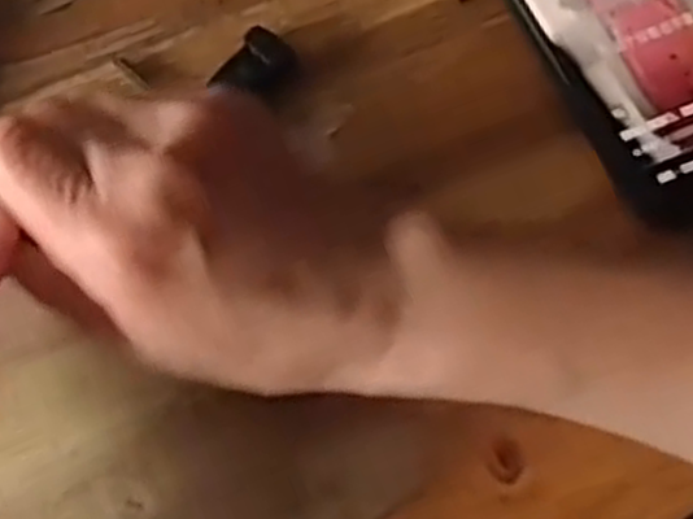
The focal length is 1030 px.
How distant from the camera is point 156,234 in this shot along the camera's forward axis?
24.6 cm

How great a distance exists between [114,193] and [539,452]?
0.548ft

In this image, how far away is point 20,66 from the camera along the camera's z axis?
368mm

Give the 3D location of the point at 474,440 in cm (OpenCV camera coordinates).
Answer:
(3.9, 5.6, 33.8)

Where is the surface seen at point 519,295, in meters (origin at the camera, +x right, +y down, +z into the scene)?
(0.046, 0.009, 0.288)

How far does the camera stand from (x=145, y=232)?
0.244m

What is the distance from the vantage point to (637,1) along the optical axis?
38.8 centimetres

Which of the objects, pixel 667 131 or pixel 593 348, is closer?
pixel 593 348

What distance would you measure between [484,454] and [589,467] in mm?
32

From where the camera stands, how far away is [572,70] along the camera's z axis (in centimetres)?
37.9

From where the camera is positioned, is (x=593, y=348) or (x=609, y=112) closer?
(x=593, y=348)

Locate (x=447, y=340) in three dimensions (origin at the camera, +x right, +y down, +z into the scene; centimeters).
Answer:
(2.6, 2.1, 28.2)

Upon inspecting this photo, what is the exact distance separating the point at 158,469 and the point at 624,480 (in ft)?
0.470

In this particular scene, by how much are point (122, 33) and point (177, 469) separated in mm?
164

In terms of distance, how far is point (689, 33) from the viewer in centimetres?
38.7

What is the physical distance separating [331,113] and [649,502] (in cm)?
16.2

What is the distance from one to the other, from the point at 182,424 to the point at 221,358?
0.241ft

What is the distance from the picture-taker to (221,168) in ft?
0.844

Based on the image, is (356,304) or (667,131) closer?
(356,304)

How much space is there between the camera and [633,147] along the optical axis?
0.371 m

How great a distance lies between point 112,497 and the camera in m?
0.322
